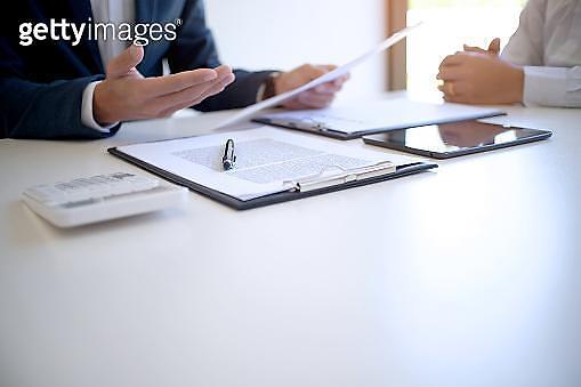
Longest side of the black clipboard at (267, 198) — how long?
The longest measurement of the black clipboard at (267, 198) is around 28.4 centimeters.

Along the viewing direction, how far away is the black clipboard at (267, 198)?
The image puts the black clipboard at (267, 198) at a depth of 85.1 centimeters.

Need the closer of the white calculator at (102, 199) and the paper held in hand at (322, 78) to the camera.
The white calculator at (102, 199) and the paper held in hand at (322, 78) differ in depth, and the closer of them is the white calculator.

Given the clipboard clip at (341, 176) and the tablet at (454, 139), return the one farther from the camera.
Of the clipboard clip at (341, 176) and the tablet at (454, 139), the one with the larger depth is the tablet.

